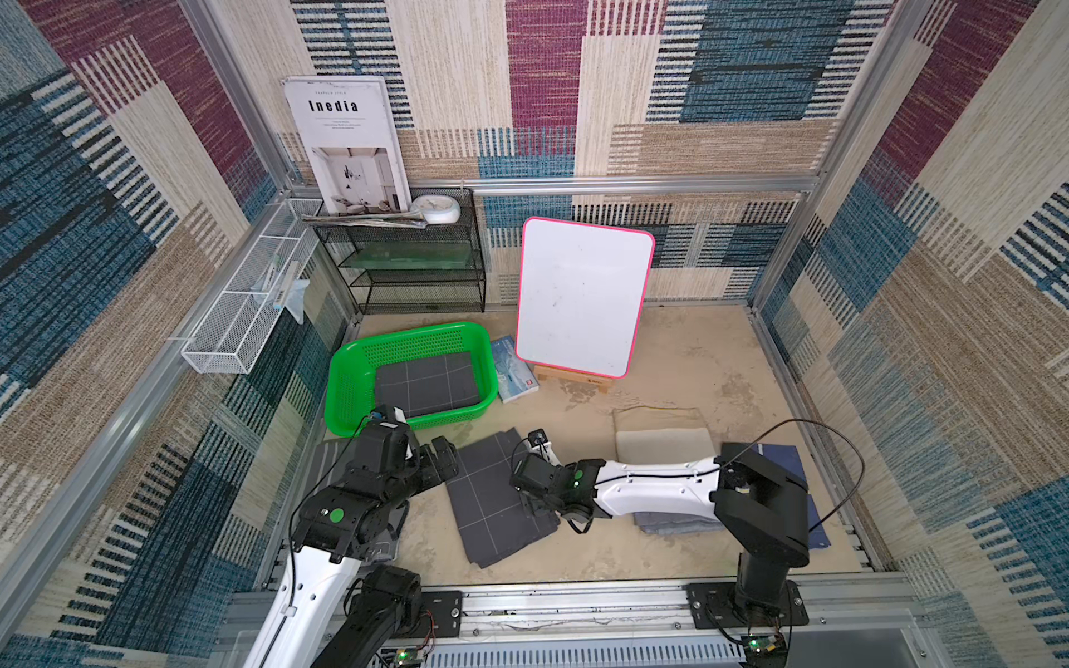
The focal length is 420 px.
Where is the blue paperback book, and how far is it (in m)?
(517, 380), 1.046 m
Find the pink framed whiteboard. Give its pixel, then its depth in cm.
(562, 301), 95.6 cm
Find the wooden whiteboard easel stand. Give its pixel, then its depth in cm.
(603, 384), 99.9 cm
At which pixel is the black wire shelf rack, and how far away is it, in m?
(436, 266), 0.953 m
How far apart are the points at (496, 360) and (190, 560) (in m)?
0.683
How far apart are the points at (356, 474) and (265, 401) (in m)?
0.487
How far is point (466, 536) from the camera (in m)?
0.824
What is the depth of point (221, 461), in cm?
75.4
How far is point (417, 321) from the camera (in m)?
1.201
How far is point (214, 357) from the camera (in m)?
0.687
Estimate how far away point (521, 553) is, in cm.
81.7
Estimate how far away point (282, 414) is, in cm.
93.0
